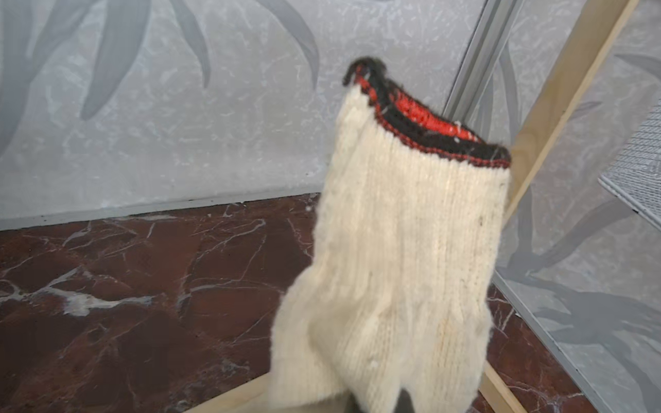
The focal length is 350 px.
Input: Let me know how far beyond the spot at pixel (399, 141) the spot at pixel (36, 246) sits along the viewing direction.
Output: 0.284 metres
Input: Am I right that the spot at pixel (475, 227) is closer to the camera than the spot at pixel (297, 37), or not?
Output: yes
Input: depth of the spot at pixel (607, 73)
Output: 0.357 metres
